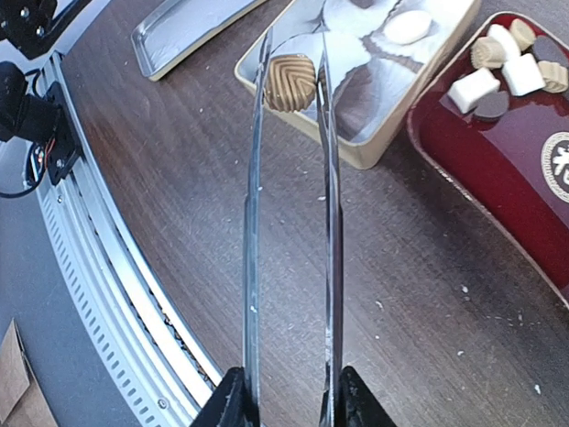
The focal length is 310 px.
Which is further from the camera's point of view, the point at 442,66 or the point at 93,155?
the point at 93,155

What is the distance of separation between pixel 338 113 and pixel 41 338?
18.45 inches

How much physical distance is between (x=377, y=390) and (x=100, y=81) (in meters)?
0.469

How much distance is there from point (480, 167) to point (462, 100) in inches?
1.94

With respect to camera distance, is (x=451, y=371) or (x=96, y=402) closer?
(x=451, y=371)

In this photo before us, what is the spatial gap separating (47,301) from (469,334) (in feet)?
1.543

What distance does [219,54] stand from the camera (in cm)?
27.8

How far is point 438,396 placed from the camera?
0.175m

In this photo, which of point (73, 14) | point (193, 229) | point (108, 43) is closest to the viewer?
point (73, 14)

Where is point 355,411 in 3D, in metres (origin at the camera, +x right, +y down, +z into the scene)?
(0.017, 0.049, 0.065)

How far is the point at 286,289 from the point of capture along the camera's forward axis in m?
0.224

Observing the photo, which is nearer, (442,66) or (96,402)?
(442,66)

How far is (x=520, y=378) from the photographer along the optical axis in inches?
6.11

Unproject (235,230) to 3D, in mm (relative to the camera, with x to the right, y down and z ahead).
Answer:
(-38, 13, 244)

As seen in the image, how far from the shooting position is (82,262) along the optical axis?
300 millimetres

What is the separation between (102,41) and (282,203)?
399mm

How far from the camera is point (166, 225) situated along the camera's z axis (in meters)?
0.268

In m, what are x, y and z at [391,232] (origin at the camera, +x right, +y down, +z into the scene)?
(0.073, 0.013, 0.205)

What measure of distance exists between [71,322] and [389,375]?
0.347 m

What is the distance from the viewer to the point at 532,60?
0.521 ft

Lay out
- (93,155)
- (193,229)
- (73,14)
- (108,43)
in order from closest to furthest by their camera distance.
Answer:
(73,14), (193,229), (93,155), (108,43)

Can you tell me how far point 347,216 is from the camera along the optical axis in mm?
216

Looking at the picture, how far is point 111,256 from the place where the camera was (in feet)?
0.942
